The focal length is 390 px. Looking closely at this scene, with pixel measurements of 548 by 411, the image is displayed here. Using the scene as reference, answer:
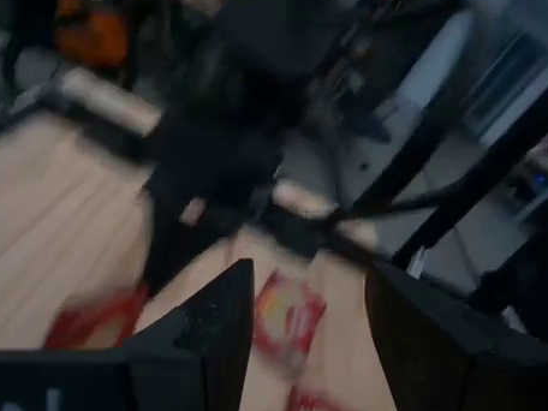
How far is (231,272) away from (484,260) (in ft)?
13.41

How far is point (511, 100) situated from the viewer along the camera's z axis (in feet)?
17.28

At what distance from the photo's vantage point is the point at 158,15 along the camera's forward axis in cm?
276.8

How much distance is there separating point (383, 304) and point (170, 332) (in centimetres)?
4.9

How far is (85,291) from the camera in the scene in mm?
462

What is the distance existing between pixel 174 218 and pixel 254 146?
8.1cm

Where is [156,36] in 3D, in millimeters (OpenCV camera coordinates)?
(-849, -1224, 2837)

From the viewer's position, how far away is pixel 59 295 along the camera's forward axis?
44.1 cm

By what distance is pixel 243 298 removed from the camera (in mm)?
85

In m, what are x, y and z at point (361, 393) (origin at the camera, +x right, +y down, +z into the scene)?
(0.126, 0.271, 0.553)

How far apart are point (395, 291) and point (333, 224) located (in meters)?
0.69

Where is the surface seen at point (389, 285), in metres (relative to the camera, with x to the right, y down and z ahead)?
(0.026, 0.018, 0.086)

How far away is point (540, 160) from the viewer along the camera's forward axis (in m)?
4.92

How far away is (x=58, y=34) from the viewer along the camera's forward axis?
2.50 m

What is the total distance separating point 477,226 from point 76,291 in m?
4.45

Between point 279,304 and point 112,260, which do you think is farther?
point 279,304

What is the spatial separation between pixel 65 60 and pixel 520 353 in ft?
9.88

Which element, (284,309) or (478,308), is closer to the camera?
(284,309)

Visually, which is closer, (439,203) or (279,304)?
(279,304)

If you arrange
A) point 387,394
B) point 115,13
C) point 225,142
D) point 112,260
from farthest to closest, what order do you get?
point 115,13
point 387,394
point 112,260
point 225,142

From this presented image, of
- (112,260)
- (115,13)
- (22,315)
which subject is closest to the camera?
(22,315)

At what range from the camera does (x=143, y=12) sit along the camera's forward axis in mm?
2706

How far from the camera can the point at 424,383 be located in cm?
7.2
